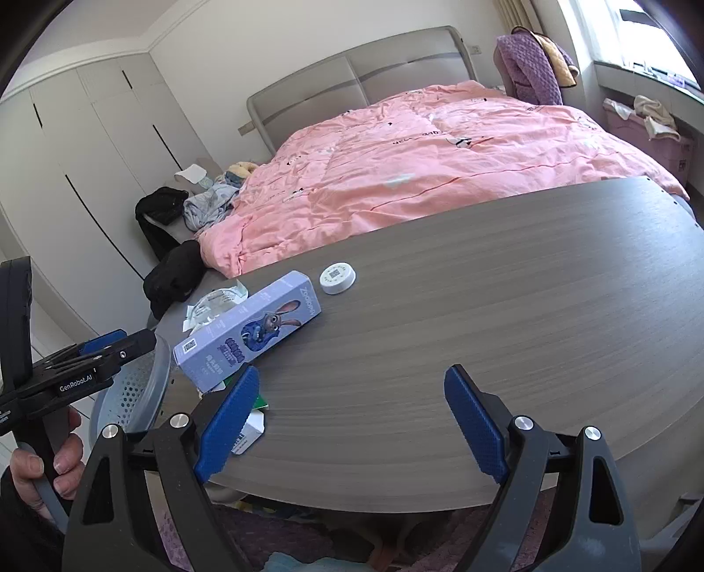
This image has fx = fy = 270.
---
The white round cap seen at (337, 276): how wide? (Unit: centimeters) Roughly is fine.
Looks like 4 cm.
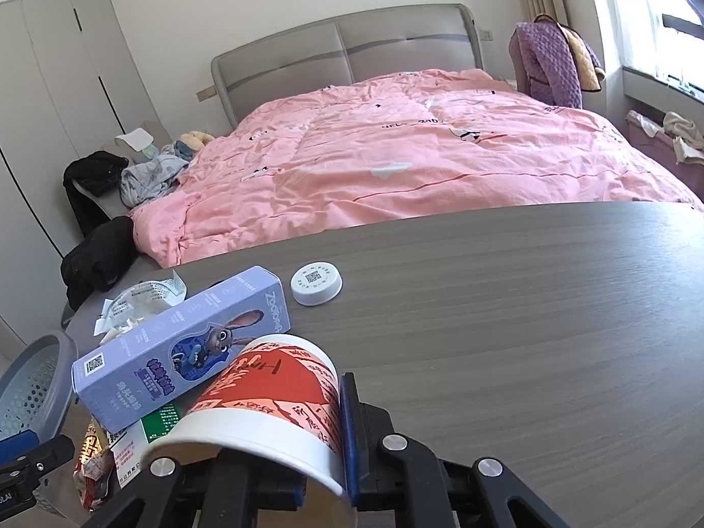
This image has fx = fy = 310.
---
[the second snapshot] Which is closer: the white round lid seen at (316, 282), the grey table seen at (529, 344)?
The grey table sits closer.
